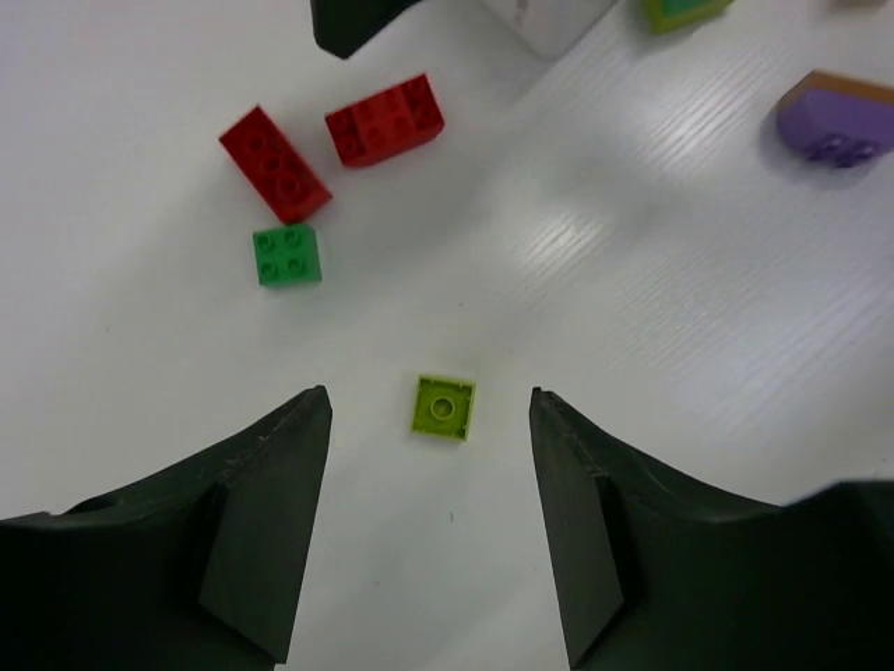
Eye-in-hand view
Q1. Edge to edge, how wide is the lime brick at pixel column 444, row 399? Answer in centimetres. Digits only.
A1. 3.1

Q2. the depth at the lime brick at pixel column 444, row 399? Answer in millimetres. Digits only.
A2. 302

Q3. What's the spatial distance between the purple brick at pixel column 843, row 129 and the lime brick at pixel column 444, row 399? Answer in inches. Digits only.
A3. 9.7

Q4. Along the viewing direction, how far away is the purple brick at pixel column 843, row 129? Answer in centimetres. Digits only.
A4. 27.5

